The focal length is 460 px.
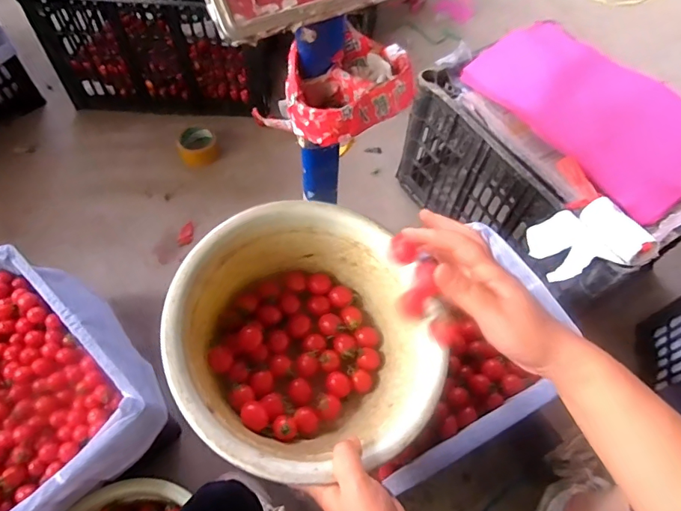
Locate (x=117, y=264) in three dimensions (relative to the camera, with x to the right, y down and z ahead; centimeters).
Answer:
(-42.7, 1.8, 88.8)

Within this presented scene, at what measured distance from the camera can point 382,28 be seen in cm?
128.9

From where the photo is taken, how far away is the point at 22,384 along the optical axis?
0.631 metres

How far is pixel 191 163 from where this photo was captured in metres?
1.008

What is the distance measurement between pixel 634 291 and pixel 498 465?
0.460 meters

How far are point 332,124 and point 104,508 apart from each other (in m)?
0.603

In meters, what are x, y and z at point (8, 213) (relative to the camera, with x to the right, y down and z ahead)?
(-0.690, -0.086, 0.962)

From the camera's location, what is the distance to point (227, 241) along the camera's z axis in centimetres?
46.0

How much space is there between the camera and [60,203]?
101.3cm

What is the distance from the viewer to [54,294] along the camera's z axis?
681mm

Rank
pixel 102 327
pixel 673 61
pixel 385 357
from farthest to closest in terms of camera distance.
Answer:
1. pixel 673 61
2. pixel 102 327
3. pixel 385 357

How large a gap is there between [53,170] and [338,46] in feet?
2.670

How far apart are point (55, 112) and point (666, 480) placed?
126.5 cm

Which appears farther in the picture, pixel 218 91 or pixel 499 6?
pixel 499 6

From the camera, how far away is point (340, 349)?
0.505 metres

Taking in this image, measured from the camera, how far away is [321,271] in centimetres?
53.6

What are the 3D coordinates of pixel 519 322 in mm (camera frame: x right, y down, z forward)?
(127, 47, 327)

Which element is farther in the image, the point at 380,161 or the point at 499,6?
the point at 499,6

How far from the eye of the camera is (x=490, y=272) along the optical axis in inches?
13.65

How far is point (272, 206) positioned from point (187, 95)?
0.757 metres

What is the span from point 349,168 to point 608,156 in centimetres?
56.3

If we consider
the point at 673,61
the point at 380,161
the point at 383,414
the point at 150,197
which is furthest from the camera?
the point at 673,61

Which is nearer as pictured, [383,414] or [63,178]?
[383,414]
